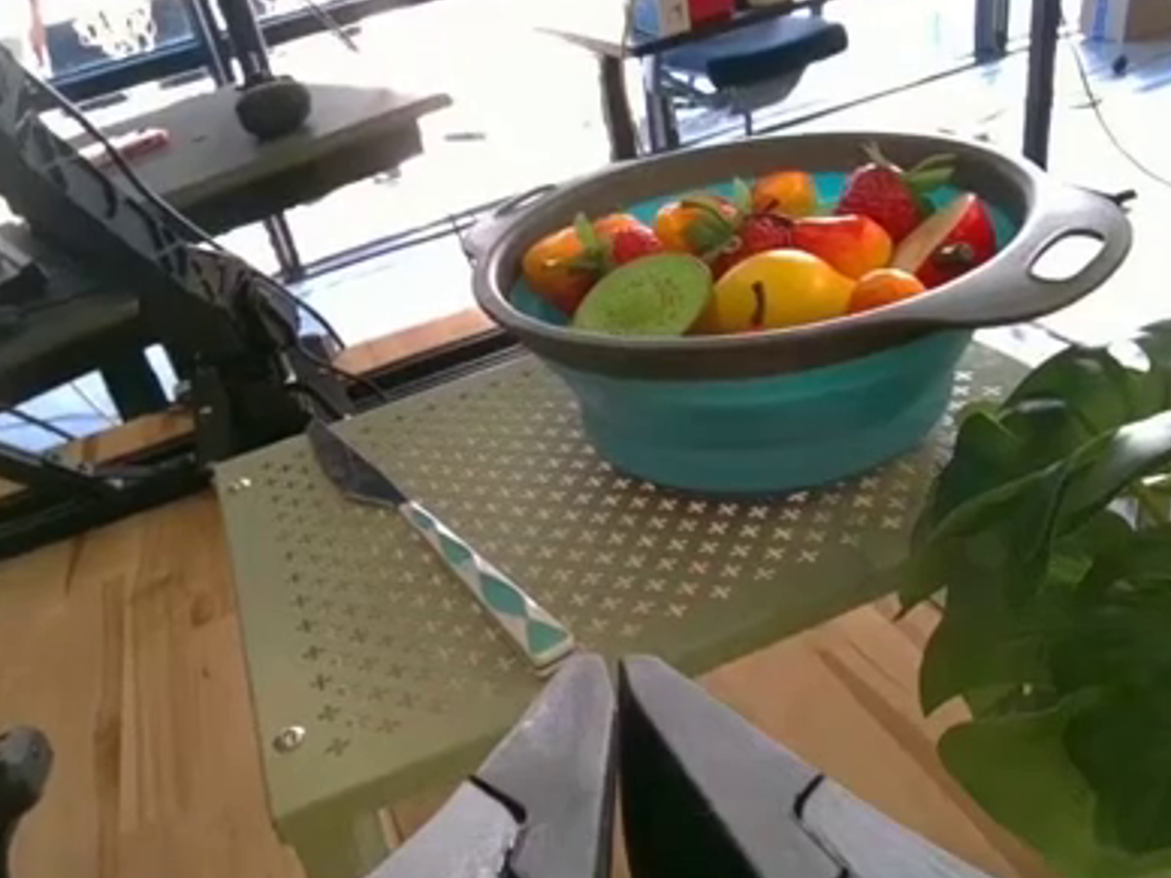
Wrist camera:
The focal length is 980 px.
To tow the bowl seen at (771,411) further from the centre of the photo, which side of it should the rope be tied to, left or right?

right

To approach the bowl seen at (771,411), should a gripper at the image's centre head right or left in the picture?

right

